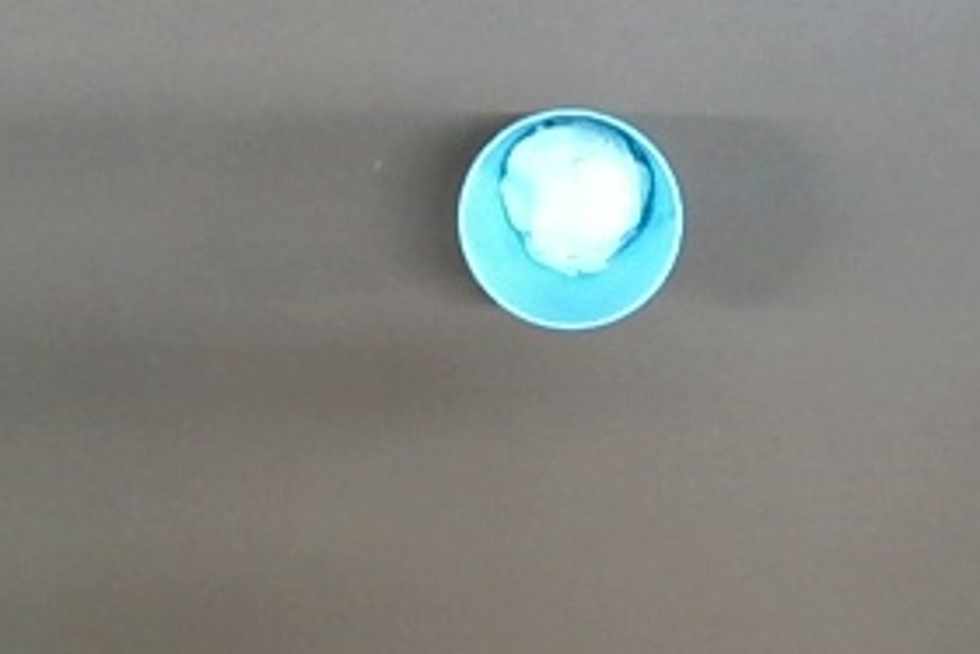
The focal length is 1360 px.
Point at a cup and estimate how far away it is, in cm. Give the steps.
Position in the image: (519, 257)
Opposite edges: (460, 220), (680, 220)
Apparent span = 680 - 460 = 220 px
Physical span ≈ 8.5 cm
Distance = focal length × physical span / apparent span = 1360 × 8.5 / 220 = 52.5 cm
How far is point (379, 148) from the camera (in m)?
0.54
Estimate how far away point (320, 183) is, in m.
0.55
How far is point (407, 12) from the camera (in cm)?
53.1
